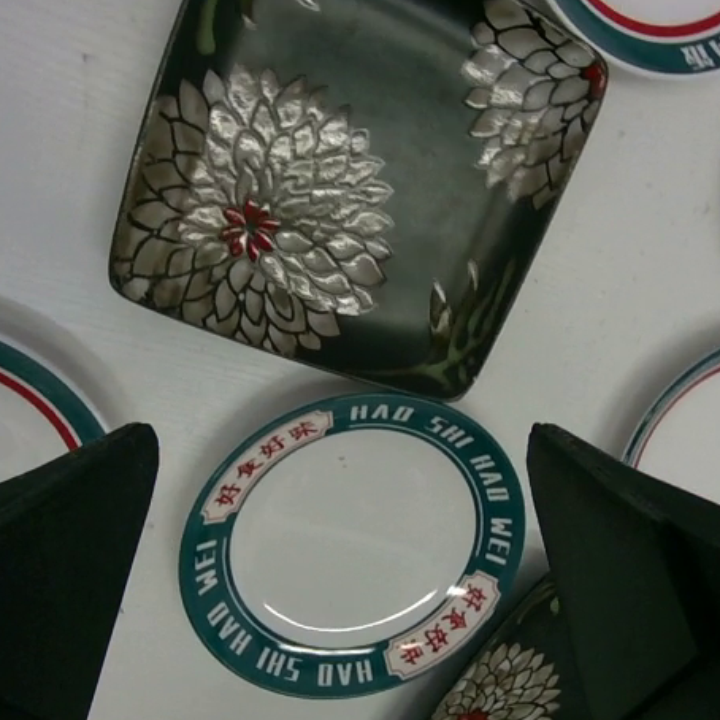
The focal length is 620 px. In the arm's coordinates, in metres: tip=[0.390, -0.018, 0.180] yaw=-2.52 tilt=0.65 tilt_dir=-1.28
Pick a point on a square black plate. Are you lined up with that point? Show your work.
Square black plate: at (346, 170)
Spot straight below the gripper: (274, 312)
Offset right in the picture ≈ 0.038 m
Offset up in the picture ≈ 0.066 m
Picture right, in the arm's axes = (cos(yaw), sin(yaw)) = (cos(-2.52), sin(-2.52)) = (-0.813, -0.582)
Picture up, in the arm's axes = (-sin(yaw), cos(yaw)) = (0.582, -0.813)
Move = offset right · picture right + offset up · picture up = 0.038 · (-0.813, -0.582) + 0.066 · (0.582, -0.813) = (0.008, -0.076) m
New position = tip + move = (0.390, -0.018) + (0.008, -0.076) = (0.398, -0.094) m
Length of the move = √(0.008² + (-0.076)²) = 0.076 m
Lined up (within 0.02 m)? 0.076 ≥ 0.02, so no
